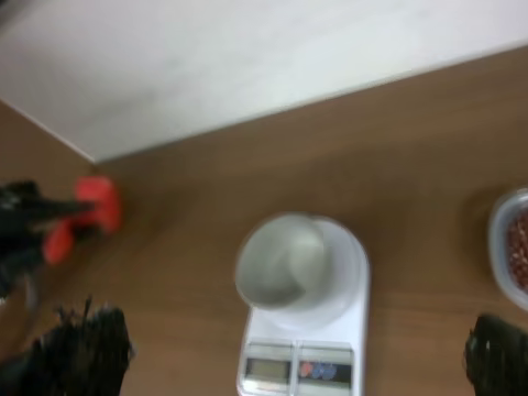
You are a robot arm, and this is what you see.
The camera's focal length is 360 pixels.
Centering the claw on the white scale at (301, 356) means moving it 0.002 m to the left and 0.261 m down.
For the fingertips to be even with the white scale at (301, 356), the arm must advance 0.220 m.
